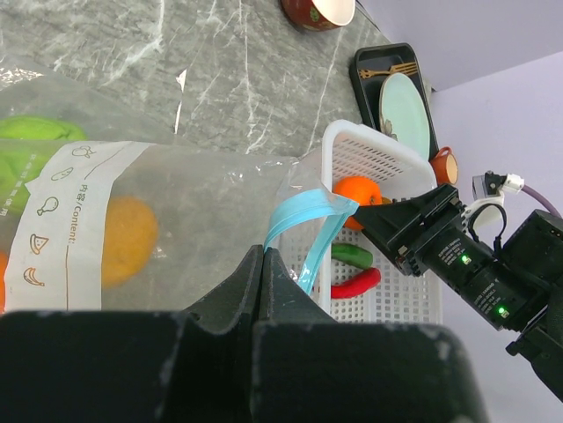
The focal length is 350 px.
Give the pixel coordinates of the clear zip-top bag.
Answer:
(202, 193)

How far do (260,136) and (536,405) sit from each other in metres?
0.664

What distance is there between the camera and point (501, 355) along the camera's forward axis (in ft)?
2.123

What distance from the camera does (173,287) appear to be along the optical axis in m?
0.328

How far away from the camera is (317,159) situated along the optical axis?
1.169ft

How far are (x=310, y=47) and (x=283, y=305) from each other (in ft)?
1.644

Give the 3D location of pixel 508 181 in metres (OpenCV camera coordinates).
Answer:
(0.258, -0.036, 0.385)

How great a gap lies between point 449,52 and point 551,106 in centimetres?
22.0

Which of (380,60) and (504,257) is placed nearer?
(504,257)

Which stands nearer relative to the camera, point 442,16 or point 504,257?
point 504,257

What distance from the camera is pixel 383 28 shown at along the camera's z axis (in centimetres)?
68.0

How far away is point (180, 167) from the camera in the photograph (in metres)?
0.338

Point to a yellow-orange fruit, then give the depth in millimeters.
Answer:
(127,237), 259 millimeters

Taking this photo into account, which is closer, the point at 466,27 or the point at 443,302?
the point at 466,27

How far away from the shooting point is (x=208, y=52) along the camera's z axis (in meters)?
0.382

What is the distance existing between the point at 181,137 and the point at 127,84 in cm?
6.8

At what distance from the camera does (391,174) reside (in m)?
0.513

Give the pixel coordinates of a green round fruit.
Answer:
[34, 141]

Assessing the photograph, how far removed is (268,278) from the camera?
4.18 inches

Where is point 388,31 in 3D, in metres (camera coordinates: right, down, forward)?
(0.216, -0.364, 0.681)
